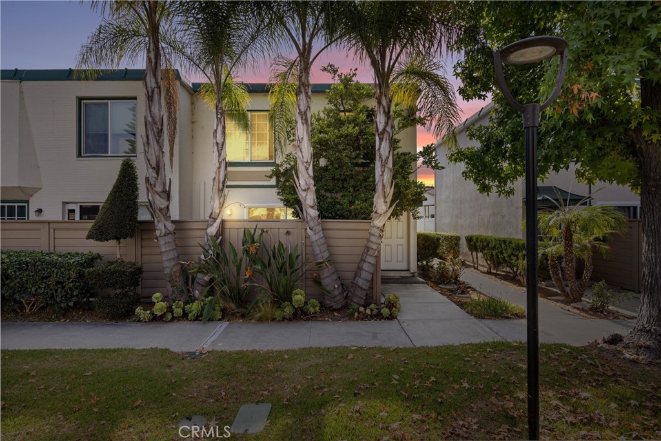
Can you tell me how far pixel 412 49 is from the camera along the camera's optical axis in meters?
7.04

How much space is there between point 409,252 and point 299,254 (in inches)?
187

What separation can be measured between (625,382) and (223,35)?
26.8 ft

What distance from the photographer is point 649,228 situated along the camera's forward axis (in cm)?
525

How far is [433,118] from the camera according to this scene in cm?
785

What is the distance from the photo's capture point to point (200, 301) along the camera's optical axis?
707 cm

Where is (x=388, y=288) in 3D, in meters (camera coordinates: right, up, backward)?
(1.56, -1.84, -10.00)

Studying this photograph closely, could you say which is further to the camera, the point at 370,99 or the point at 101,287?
the point at 370,99

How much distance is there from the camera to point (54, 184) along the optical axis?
35.9 feet

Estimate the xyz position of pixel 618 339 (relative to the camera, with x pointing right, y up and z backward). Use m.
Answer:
(4.25, -1.76, -5.49)

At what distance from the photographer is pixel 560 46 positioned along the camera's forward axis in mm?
2904

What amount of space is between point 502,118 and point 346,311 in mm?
4599

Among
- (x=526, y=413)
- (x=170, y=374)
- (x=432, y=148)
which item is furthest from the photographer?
(x=432, y=148)

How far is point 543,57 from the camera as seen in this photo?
3084mm

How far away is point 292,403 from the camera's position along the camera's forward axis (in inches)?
152

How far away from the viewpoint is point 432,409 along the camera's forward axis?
12.1 ft

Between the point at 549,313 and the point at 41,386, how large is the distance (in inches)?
324

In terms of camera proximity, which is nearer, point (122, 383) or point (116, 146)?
point (122, 383)

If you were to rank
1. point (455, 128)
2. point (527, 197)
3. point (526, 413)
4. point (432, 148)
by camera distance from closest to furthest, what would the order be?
1. point (527, 197)
2. point (526, 413)
3. point (455, 128)
4. point (432, 148)

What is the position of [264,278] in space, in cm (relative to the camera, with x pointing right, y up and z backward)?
(-128, -113, -724)

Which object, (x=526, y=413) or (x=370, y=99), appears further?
(x=370, y=99)

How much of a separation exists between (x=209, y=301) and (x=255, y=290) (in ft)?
3.93

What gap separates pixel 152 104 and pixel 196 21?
179 cm
